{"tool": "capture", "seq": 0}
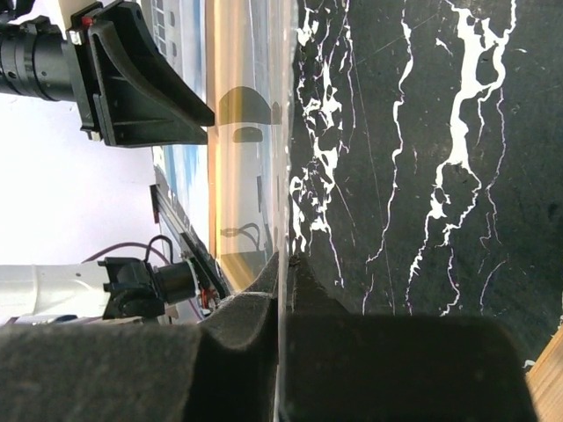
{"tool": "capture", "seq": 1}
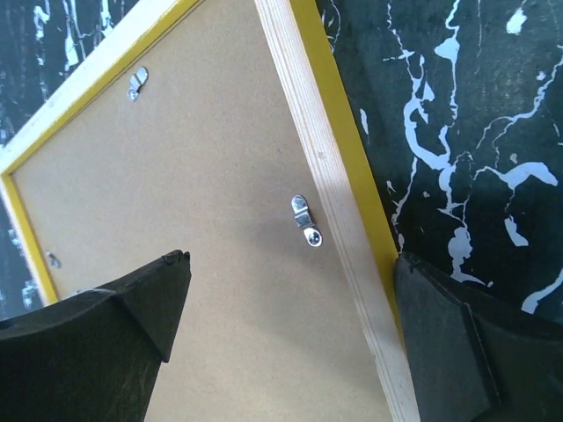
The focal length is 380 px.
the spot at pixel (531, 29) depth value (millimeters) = 109
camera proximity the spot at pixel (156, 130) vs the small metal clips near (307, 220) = small metal clips near (307, 220)
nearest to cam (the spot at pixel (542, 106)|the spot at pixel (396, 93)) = spot at pixel (542, 106)
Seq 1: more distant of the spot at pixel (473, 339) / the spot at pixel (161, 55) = spot at pixel (161, 55)
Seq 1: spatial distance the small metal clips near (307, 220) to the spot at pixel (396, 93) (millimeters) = 62
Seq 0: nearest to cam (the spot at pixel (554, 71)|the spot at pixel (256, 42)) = spot at pixel (554, 71)
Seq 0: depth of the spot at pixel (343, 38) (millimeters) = 213
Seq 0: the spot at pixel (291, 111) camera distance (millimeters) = 279
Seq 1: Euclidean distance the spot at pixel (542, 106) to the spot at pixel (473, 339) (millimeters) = 79
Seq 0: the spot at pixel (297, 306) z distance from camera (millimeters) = 88
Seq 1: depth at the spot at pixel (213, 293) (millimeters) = 219
